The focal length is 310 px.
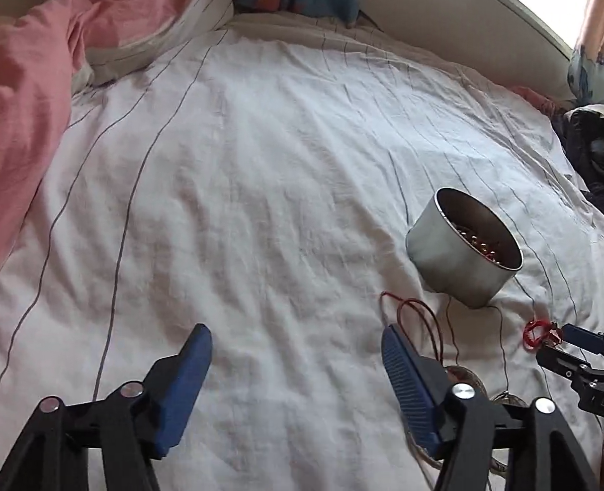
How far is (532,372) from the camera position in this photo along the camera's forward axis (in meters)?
0.182

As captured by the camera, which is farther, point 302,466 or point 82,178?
point 82,178

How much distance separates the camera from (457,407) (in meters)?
0.066

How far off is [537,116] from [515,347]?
1051 mm

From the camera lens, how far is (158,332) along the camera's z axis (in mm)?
141

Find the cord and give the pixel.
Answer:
(416, 319)

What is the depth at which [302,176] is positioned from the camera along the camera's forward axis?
0.236m

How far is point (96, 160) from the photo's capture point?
189mm

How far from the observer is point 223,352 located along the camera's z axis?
14.3 cm

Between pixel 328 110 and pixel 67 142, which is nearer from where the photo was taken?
pixel 67 142

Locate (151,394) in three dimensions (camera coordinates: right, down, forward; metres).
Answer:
(-0.040, 0.040, 0.068)

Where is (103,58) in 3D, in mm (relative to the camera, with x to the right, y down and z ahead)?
(-266, -254, 292)

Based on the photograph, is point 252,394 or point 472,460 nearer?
point 472,460

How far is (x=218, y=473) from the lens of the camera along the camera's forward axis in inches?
3.92

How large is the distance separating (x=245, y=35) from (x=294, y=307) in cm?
66.1

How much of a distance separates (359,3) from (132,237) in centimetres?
92.2

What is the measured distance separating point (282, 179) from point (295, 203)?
26 millimetres

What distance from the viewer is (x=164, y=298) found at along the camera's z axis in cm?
15.2
